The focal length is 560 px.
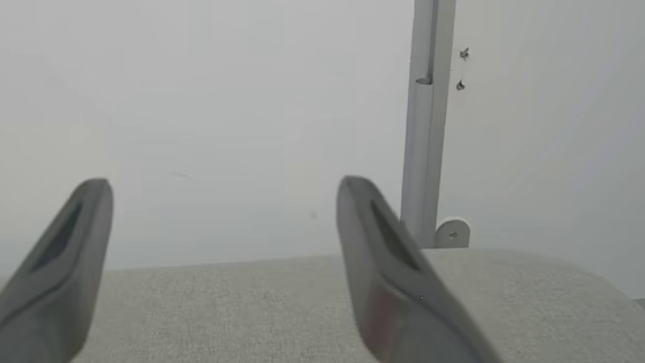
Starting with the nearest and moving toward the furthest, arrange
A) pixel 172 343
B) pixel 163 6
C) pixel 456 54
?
pixel 172 343
pixel 163 6
pixel 456 54

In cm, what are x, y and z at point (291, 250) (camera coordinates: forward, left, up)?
(66.8, 3.8, -7.8)

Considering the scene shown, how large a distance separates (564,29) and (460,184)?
21.5 centimetres

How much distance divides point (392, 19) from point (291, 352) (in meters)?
0.331

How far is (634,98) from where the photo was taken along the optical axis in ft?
2.433

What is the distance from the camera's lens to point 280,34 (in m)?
0.546

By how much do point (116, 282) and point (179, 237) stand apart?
0.171 metres

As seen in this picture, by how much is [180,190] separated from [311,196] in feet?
0.482

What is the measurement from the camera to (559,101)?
2.357ft

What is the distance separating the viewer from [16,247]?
580mm

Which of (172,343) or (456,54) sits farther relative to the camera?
(456,54)

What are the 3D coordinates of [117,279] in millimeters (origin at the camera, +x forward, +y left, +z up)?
(462, 171, -84)

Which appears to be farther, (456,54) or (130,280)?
(456,54)

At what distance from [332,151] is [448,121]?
158mm

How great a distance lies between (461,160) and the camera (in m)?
0.722

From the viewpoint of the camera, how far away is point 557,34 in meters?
0.676

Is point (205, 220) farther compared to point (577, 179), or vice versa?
point (577, 179)

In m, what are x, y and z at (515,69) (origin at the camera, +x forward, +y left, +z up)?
(0.683, -0.219, 0.131)

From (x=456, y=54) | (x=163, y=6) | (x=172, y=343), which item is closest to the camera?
(x=172, y=343)

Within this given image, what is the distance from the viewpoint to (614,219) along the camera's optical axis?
32.37 inches

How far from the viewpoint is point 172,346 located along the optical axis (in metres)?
0.391

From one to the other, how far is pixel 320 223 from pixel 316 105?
0.471ft

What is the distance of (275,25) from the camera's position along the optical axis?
54.1 cm
